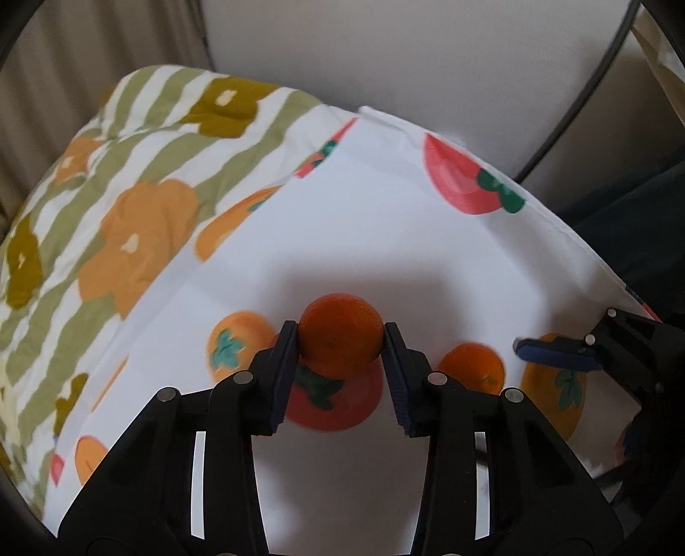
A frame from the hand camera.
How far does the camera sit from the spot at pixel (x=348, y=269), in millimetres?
152mm
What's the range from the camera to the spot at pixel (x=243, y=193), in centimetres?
37.7cm
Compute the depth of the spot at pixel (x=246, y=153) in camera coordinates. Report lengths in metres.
0.414m
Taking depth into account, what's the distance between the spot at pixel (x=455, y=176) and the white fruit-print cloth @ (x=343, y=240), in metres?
0.091m
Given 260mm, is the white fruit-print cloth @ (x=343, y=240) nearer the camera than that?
yes
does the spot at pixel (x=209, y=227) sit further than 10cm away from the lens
yes
